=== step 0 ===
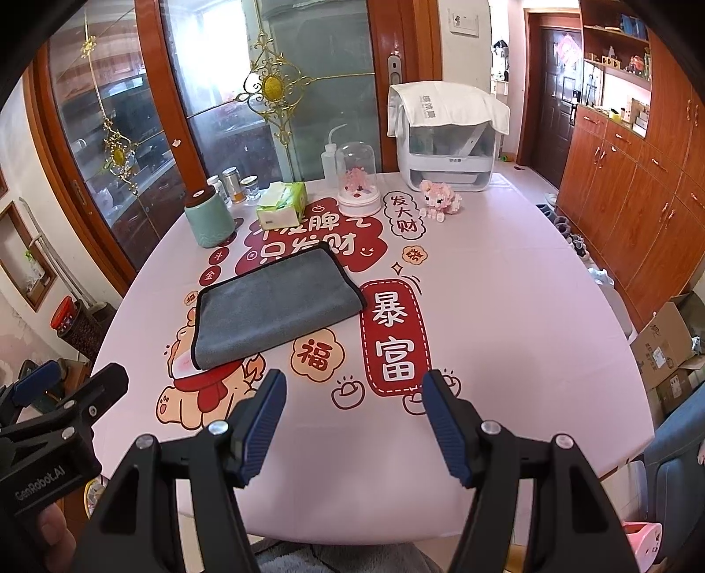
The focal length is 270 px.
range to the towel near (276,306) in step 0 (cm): 45
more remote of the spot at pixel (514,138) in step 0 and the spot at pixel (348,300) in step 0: spot at pixel (514,138) in step 0
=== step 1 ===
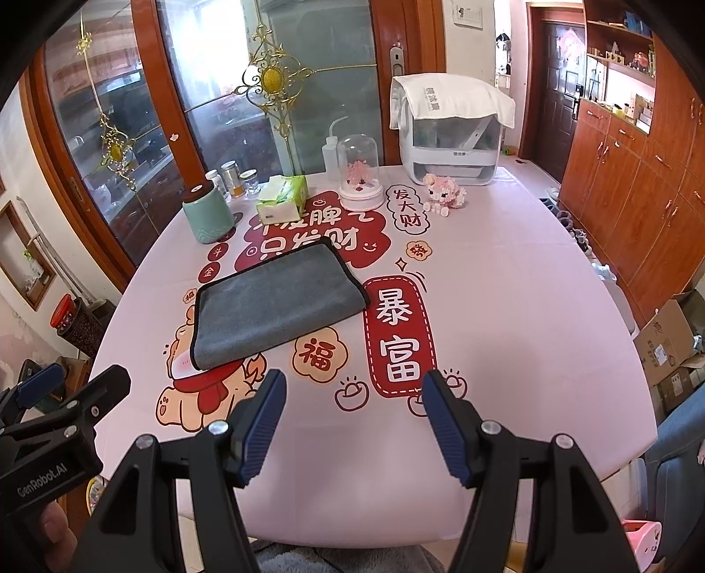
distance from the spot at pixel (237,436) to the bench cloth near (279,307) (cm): 37
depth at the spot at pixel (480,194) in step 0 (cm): 66
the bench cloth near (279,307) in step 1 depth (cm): 43
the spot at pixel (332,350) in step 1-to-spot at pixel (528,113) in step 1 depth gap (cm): 164
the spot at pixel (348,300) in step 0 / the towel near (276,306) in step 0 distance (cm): 13
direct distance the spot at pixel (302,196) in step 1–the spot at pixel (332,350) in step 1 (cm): 42
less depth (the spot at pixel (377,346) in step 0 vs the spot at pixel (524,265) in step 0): spot at pixel (377,346) in step 0
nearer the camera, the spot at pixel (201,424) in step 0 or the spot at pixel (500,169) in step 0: spot at pixel (201,424) in step 0
